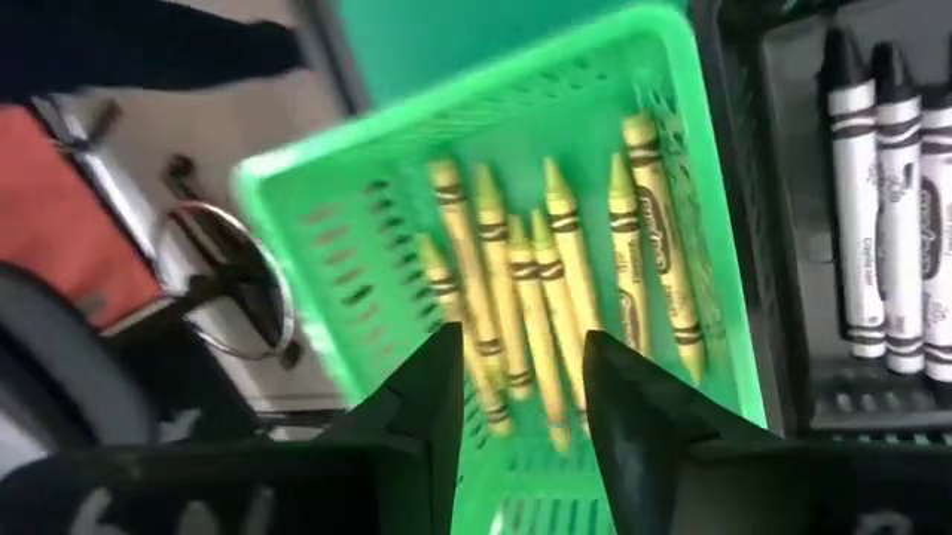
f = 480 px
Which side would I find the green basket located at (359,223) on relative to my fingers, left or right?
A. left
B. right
A
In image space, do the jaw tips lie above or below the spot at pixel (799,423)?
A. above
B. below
A
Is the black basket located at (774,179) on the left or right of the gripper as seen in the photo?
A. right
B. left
A
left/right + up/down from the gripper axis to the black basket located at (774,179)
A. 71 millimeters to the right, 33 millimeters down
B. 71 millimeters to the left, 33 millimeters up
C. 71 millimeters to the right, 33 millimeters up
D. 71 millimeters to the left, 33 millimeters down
C
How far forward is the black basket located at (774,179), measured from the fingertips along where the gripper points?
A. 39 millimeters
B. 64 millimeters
A
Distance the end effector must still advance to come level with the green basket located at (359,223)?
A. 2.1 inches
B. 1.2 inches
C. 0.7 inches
A
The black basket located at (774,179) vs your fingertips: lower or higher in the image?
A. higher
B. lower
A
